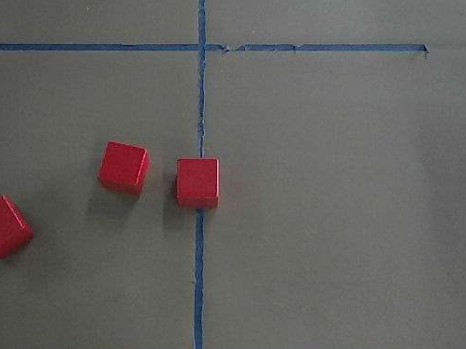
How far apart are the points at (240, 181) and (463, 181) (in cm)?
28.4
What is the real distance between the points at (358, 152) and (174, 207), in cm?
24.8
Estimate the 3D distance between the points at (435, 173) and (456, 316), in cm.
17.6
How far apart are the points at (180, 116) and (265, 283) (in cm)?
23.9
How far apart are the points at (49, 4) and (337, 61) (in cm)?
41.1
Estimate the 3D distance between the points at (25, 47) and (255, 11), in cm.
32.2
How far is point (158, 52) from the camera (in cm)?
89.3
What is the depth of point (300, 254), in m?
0.799
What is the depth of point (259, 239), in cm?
80.2
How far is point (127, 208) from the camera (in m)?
0.819
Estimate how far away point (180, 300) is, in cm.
77.9
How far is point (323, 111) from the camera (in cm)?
86.3
